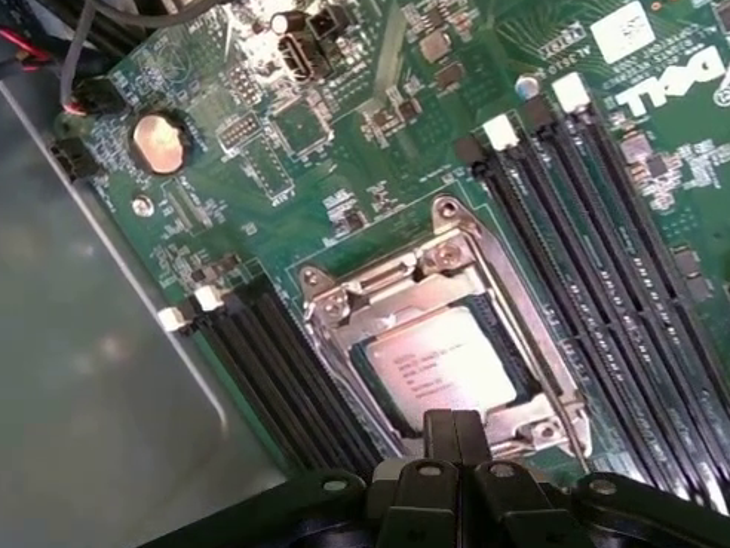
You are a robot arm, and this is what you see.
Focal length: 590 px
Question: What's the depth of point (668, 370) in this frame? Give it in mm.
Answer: Roughly 174 millimetres from the viewpoint.

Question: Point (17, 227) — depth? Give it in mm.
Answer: Depth: 199 millimetres.

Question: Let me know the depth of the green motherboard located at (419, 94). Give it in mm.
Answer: Approximately 172 millimetres.

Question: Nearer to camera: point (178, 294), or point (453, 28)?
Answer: Looks like point (453, 28).

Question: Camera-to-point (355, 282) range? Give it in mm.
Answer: Its depth is about 197 millimetres.

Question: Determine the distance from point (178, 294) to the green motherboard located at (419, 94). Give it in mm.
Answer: Somewhere around 123 millimetres.

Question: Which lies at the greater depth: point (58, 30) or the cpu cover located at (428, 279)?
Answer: It would be point (58, 30).

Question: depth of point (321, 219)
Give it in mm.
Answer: Point (321, 219) sits about 199 millimetres away.

